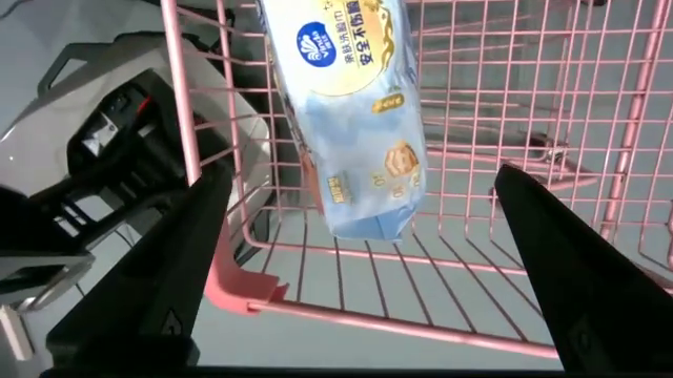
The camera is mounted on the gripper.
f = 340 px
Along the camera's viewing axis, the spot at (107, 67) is 0.724 metres out.
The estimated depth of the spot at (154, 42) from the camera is 0.714 metres.
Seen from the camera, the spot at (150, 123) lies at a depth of 0.774 metres.
